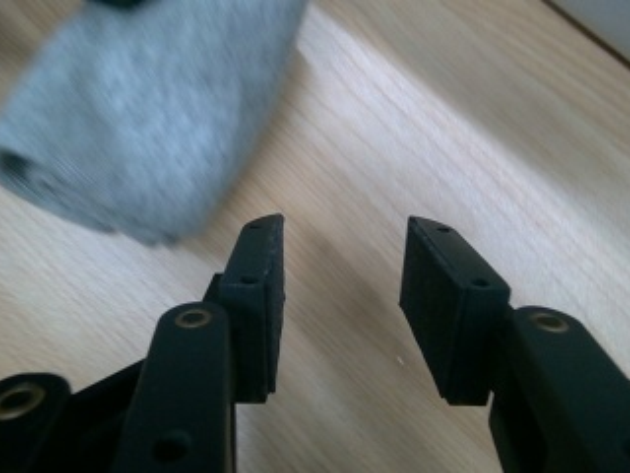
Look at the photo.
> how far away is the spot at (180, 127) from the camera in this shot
9.7 cm.
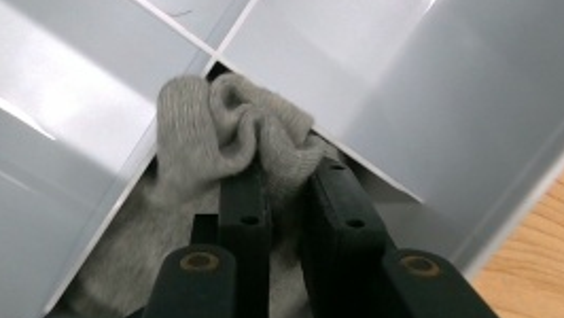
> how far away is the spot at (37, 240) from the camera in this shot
12.9 cm.
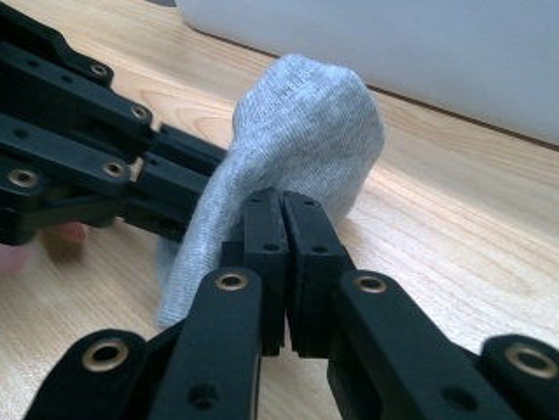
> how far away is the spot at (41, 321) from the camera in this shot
13.0 cm.
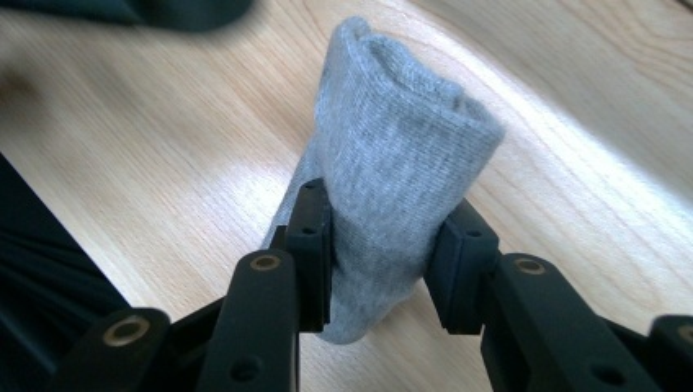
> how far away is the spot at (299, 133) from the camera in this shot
12.8 cm.
